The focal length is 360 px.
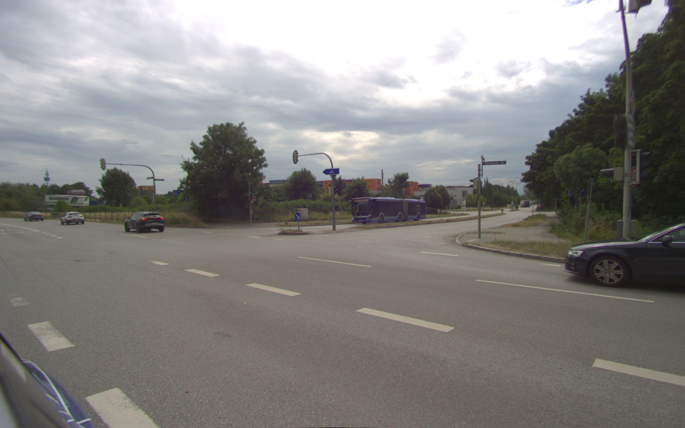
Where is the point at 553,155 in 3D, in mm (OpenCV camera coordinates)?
(18194, -4707, 29908)

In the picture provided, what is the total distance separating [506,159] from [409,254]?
953 centimetres

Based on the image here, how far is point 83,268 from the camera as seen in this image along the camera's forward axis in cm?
962

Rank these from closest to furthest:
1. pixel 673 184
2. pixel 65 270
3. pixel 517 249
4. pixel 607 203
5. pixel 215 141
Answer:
pixel 65 270
pixel 517 249
pixel 673 184
pixel 607 203
pixel 215 141

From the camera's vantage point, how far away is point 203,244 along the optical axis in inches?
638

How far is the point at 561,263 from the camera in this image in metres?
10.1

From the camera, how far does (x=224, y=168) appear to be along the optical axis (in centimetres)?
3777

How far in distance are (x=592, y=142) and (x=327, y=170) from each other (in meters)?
21.4

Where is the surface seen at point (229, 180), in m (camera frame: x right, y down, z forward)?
(-11.58, -3.41, 38.23)

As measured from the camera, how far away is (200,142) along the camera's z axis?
115ft

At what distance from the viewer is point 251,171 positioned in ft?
124

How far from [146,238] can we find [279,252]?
37.7 ft

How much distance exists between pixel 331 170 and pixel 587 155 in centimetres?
1815

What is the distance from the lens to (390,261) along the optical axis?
1068cm

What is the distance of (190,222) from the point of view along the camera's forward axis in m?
33.0

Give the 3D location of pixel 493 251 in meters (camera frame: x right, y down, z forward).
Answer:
(5.61, 1.36, 12.76)

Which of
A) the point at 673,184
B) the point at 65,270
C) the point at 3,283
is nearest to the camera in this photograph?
the point at 3,283

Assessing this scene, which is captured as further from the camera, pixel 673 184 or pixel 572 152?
pixel 572 152

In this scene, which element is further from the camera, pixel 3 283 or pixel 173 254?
pixel 173 254

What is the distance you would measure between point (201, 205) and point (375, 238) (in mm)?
26137

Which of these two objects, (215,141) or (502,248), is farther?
(215,141)

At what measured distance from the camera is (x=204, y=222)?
108ft

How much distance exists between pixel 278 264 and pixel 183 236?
13683 mm
